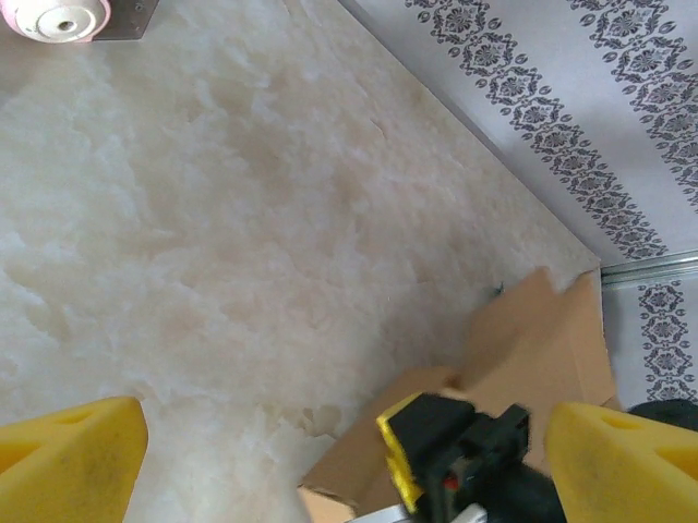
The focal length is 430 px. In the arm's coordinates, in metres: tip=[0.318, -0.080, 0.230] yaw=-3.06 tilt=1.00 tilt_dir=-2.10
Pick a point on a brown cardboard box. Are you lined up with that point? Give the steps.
Brown cardboard box: at (537, 356)
Going straight down, the gripper lands at: (95, 405)
Offset right in the image ≈ 0.344 m
Offset up in the image ≈ 0.045 m
Image right, in the arm's axes = (cos(yaw), sin(yaw)) = (cos(-3.06), sin(-3.06)) = (-0.997, -0.082)
Image up, in the arm's axes = (-sin(yaw), cos(yaw)) = (0.082, -0.997)
Move = offset right · image right + offset up · image up = 0.344 · (-0.997, -0.082) + 0.045 · (0.082, -0.997) = (-0.339, -0.073) m
Target = tip + move = (0.318, -0.080) + (-0.339, -0.073) = (-0.021, -0.153) m
Distance to move = √((-0.339)² + (-0.073)²) = 0.347 m
Lined up (within 0.02 m)? 0.347 ≥ 0.02, so no
